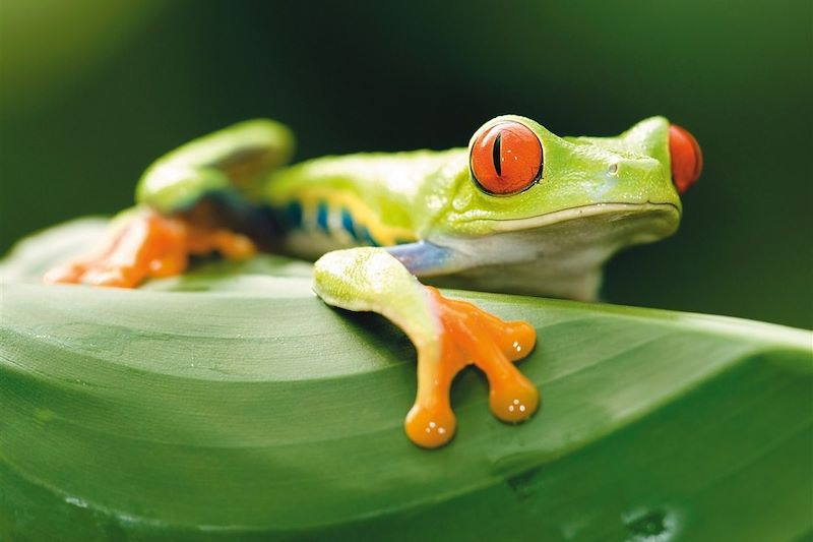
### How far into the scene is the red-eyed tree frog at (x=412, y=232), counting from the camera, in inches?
4.5in

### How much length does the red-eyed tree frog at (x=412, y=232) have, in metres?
0.058m

